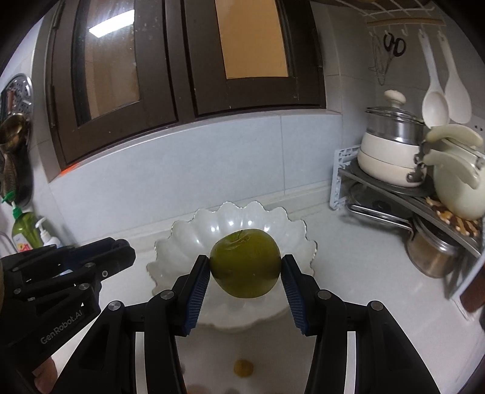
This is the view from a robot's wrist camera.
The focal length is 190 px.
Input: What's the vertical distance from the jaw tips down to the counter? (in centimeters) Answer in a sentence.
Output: The tips are 17.8 centimeters up.
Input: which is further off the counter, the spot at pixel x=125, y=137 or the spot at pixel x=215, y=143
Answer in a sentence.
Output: It's the spot at pixel x=125, y=137.
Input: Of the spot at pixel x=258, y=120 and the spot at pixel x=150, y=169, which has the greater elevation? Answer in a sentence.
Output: It's the spot at pixel x=258, y=120.
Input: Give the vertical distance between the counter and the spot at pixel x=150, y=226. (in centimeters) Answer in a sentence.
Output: It's 5.6 centimeters up.
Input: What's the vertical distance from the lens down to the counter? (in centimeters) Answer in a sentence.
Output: The camera is at 27.6 centimeters.
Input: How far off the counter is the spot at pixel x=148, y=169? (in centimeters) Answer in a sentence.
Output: Its height is 18.8 centimeters.
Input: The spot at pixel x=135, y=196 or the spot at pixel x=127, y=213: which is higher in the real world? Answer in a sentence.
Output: It's the spot at pixel x=135, y=196.
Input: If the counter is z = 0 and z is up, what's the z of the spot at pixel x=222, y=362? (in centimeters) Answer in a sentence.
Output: It's 0.0 centimeters up.
